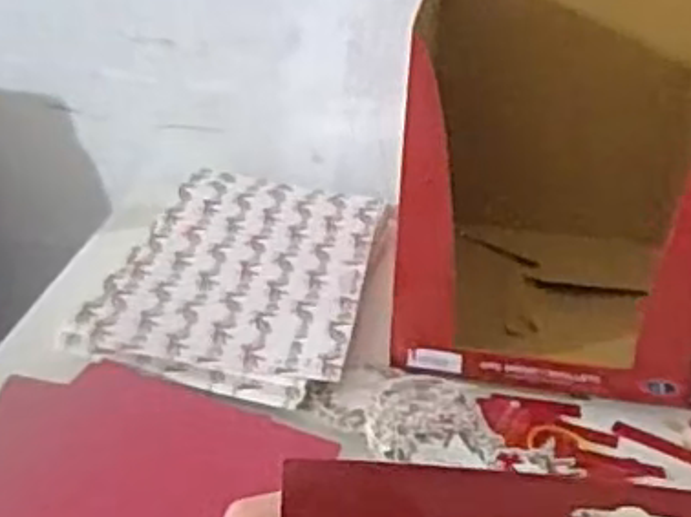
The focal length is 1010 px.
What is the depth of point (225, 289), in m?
0.775
